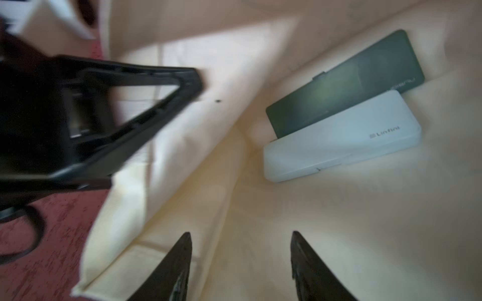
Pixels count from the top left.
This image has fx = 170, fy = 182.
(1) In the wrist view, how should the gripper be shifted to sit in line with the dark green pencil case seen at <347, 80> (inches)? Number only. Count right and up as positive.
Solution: (+6.0, +2.4)
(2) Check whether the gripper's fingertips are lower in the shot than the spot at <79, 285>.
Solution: no
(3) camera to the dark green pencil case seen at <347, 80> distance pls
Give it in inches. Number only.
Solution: 9.4
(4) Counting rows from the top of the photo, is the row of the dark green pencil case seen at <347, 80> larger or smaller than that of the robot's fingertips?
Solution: smaller
